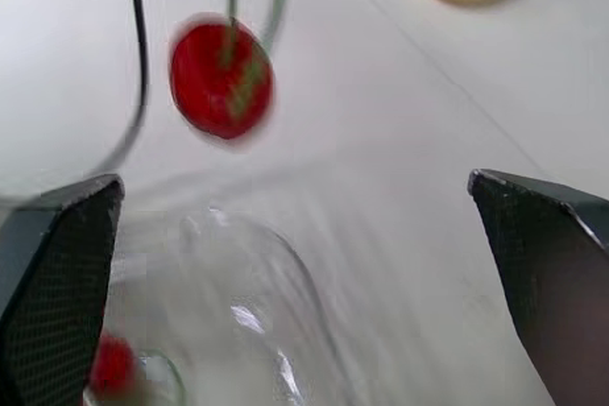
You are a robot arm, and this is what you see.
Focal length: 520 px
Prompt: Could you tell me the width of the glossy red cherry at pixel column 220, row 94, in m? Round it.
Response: 0.03m

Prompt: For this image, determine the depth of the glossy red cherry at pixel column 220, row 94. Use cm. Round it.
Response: 13cm

